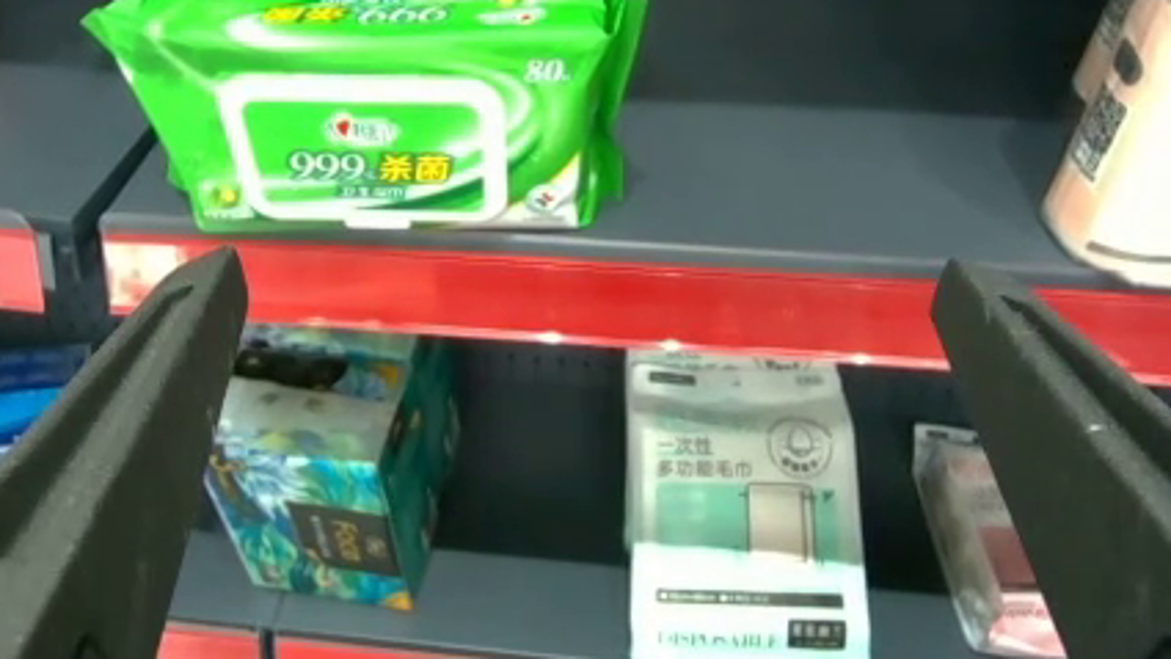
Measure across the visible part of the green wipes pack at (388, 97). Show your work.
Physical size ≈ 19.3 cm
Edge pixels: (142, 99), (621, 96)
Size in pixels = √((621 - 142)² + (99 - 96)²) = 479 px
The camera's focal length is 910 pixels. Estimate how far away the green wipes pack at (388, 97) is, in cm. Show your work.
Depth = focal length × physical size / size in pixels = 910 × 19.3 / 479 = 36.7 cm
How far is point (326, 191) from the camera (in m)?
0.38
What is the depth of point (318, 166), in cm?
37.0
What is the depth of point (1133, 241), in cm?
38.1
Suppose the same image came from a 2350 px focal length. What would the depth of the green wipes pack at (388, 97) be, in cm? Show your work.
Depth = focal length × physical size / size in pixels = 2350 × 19.3 / 479 = 94.7 cm
